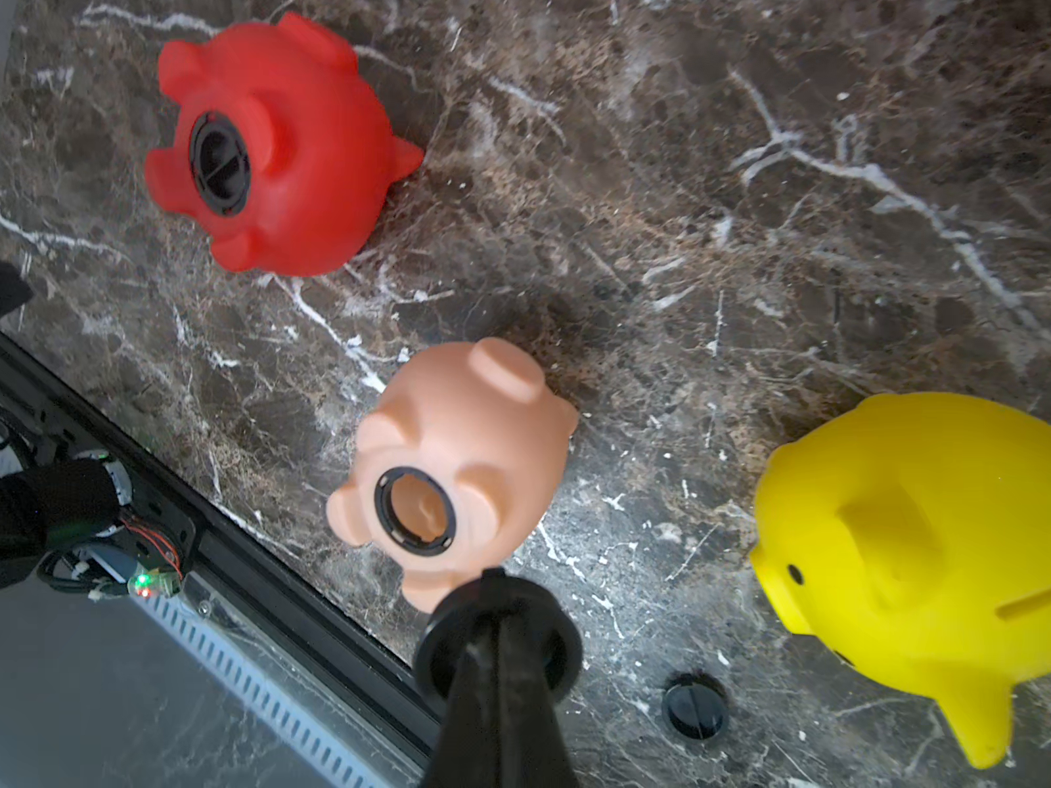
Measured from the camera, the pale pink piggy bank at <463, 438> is 0.187 meters away.
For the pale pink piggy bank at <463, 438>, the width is 0.112 meters.
